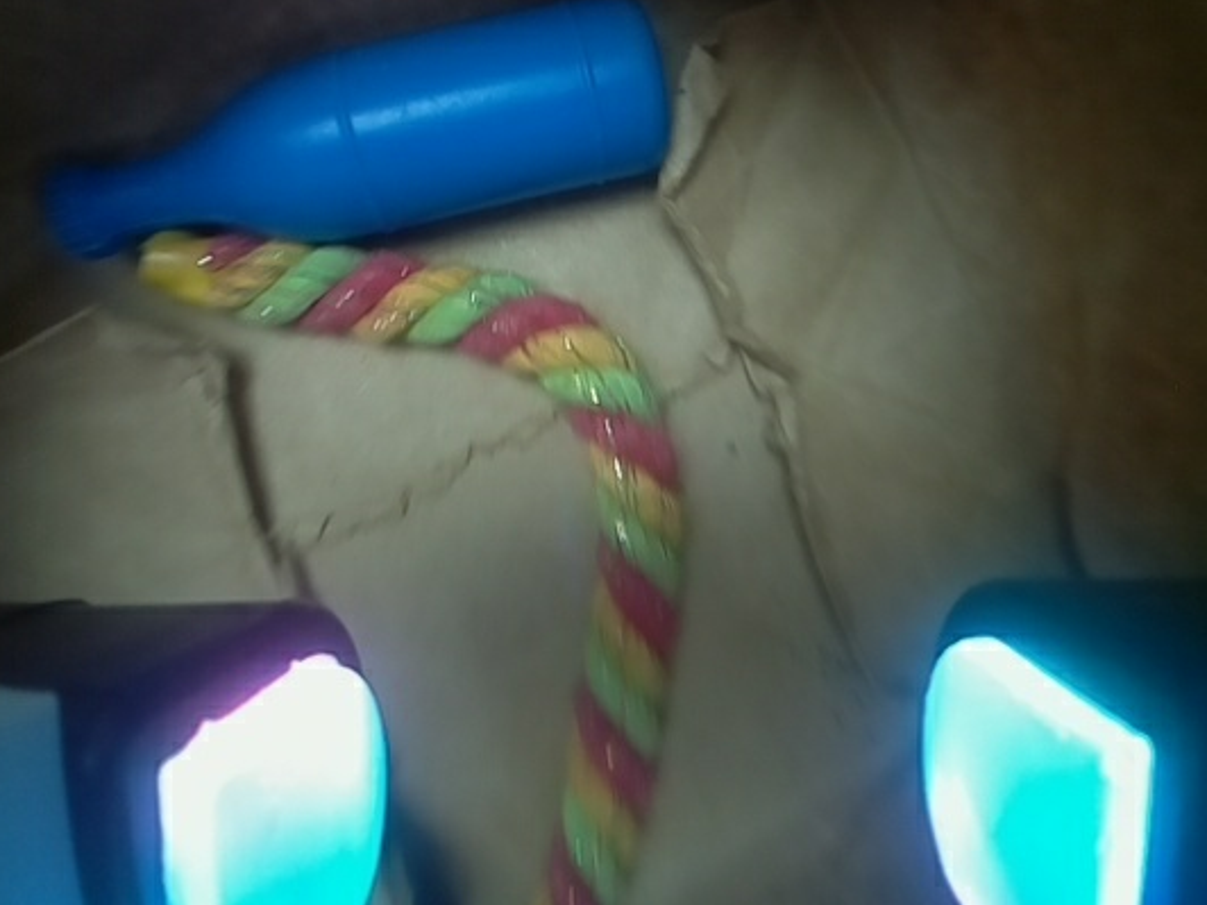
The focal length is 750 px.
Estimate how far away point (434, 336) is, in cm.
15.0
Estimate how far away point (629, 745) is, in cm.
15.1
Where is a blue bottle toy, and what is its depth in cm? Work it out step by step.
Position in the image: (414, 130)
Edge pixels: (46, 212), (664, 75)
Size in the image = sqrt((664 - 46)^2 + (212 - 75)^2) = 633 px
True size: about 11.9 cm
Distance from the camera = focal length * true size / size in the image = 750 * 11.9 / 633 = 14.1 cm
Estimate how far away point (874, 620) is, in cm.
16.0
